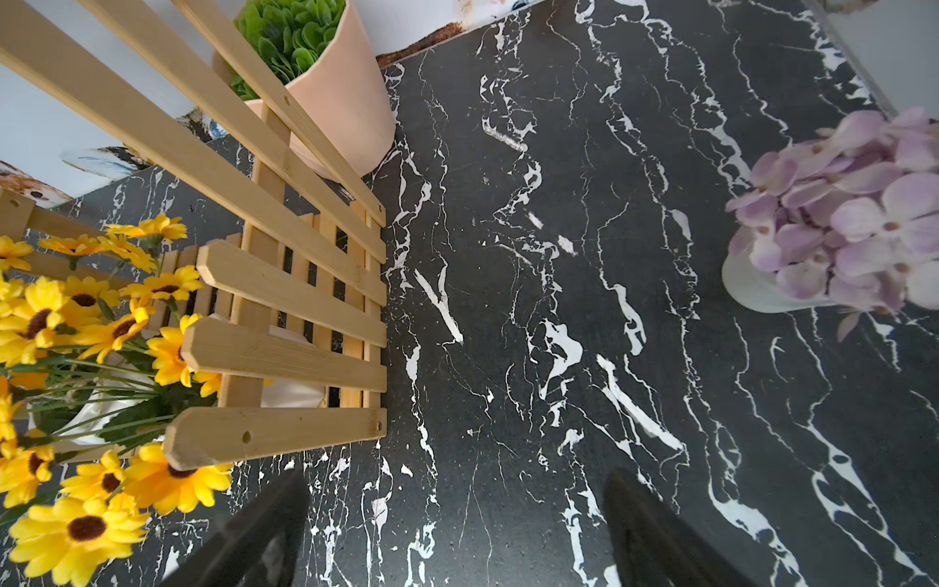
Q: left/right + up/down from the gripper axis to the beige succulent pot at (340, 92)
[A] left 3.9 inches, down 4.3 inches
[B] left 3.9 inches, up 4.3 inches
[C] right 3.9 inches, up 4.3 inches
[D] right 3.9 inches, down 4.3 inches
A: [B]
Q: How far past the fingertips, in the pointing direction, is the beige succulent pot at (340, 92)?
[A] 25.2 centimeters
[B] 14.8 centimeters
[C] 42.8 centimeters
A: [A]
